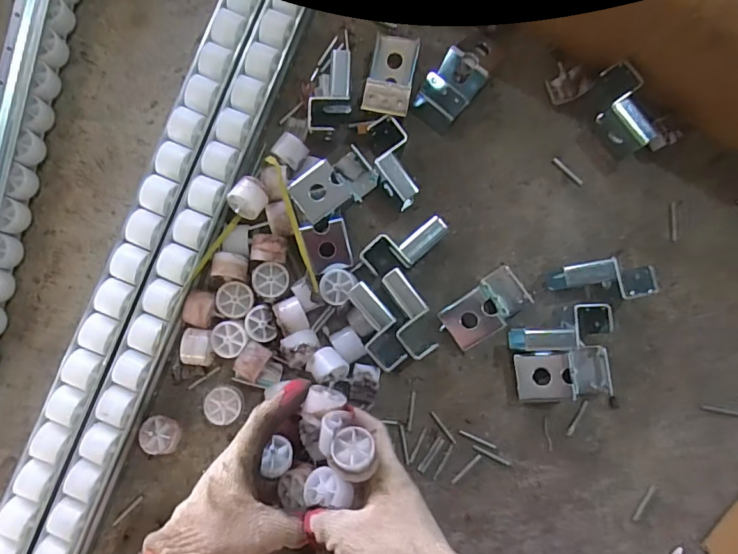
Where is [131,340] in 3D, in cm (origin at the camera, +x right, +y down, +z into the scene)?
(-22.2, 5.9, 43.1)

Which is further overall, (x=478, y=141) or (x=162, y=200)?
(x=478, y=141)

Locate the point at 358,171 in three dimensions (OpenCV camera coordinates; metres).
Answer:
(-0.011, -0.108, 0.486)

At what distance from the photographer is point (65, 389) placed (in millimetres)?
425

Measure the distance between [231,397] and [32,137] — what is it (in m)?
0.33

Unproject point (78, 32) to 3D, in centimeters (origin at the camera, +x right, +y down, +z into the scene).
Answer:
(-31.3, -26.2, 49.4)

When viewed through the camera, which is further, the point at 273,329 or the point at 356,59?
the point at 356,59

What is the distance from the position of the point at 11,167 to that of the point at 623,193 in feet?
1.99

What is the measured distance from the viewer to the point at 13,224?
0.45m

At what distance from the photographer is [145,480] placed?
456 millimetres

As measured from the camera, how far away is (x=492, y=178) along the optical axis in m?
0.50

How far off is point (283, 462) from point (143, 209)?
268mm

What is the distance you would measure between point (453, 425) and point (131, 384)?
1.011ft

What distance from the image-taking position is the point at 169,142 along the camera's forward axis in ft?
1.46

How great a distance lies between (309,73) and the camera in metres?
0.49

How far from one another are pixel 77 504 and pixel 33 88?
40.2 centimetres

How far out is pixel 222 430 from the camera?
0.47m

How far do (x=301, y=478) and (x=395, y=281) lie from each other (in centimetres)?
18.9

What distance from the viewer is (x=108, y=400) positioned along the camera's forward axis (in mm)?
426

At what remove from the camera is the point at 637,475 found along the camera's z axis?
1.533 ft
